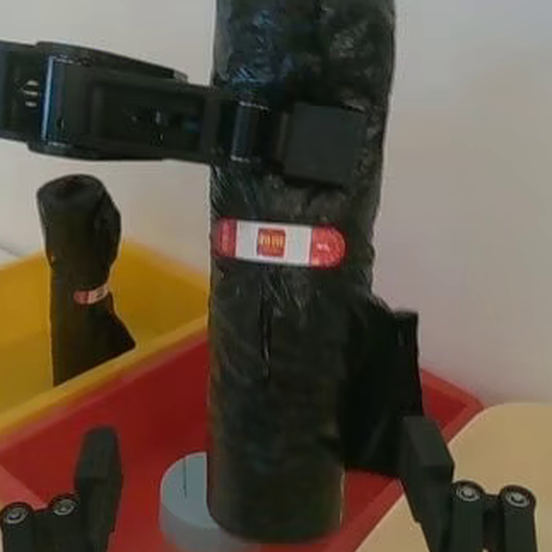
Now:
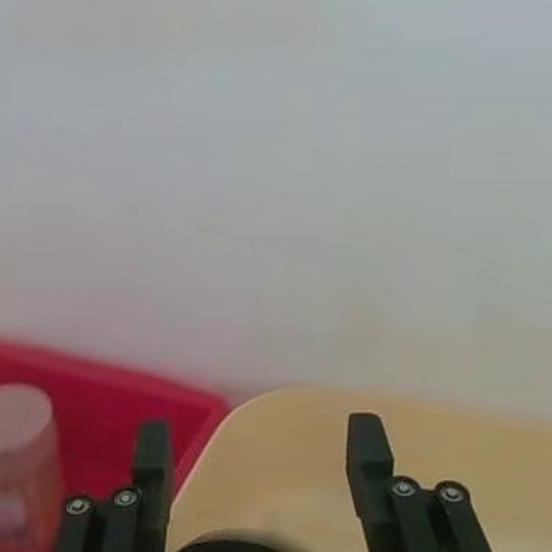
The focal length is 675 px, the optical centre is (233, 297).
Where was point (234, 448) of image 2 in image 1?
[483, 442]
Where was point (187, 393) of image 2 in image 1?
[446, 388]
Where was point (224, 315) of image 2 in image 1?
[495, 328]
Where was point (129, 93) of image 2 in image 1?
[462, 123]
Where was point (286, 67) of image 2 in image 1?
out of view
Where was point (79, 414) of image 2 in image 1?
hidden
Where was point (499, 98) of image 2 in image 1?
out of view
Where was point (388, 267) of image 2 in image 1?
out of view
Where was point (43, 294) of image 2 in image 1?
hidden
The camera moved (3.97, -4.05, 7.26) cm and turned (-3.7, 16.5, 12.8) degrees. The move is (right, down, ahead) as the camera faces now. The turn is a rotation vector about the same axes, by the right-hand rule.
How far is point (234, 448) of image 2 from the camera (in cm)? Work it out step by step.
In image 1: (483, 442)
Lens distortion: small
Without the rotation = (483, 442) rotated by (3.7, -16.5, -12.8) degrees = (297, 355)
Shift in y = 355 - 448 = -93 px
Pixels from centre = 355 - 297 = 58 px
Depth = (focal length × move down - pixels from centre × move ahead) / shift = (675 × (-4.05) - 58 × 7.26) / (-93) = (-2733.75 - 421.08) / (-93) = -3154.83 / (-93) = 33.9 cm
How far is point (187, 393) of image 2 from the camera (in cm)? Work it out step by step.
In image 1: (446, 388)
Lens distortion: small
Without the rotation = (446, 388) rotated by (3.7, -16.5, -12.8) degrees = (255, 315)
Shift in y = 315 - 393 = -78 px
Pixels from centre = 315 - 297 = 18 px
Depth = (focal length × move down - pixels from centre × move ahead) / shift = (675 × (-4.05) - 18 × 7.26) / (-78) = (-2733.75 - 130.68) / (-78) = -2864.43 / (-78) = 36.7 cm
